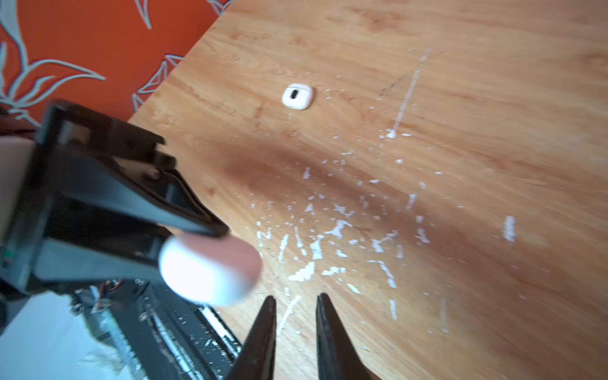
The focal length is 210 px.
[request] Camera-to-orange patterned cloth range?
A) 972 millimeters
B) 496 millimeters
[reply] B)
